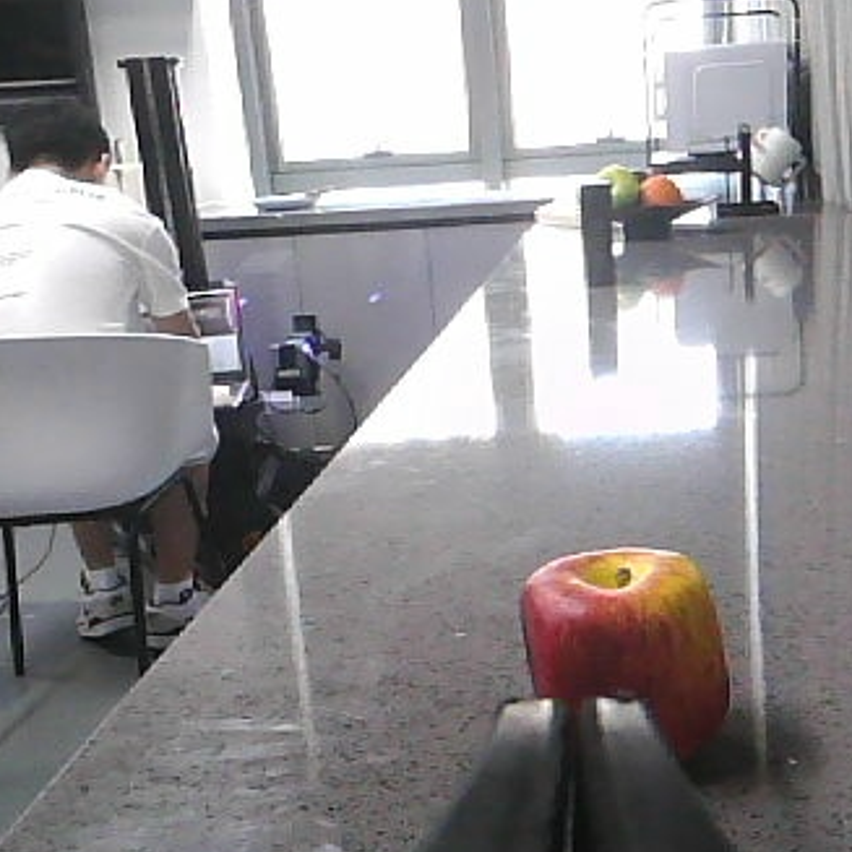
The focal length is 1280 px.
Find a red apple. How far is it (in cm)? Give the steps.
Location: (618, 621)
Edges: (533, 671), (720, 640)
Size in pixels = √((720 - 533)² + (671 - 640)²) = 190 px
Actual size ≈ 6.0 cm
Distance = focal length · actual size / size in pixels = 1280 · 6.0 / 190 = 40.4 cm
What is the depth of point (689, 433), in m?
0.875
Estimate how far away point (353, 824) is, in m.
0.400
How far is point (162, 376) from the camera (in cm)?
222.7
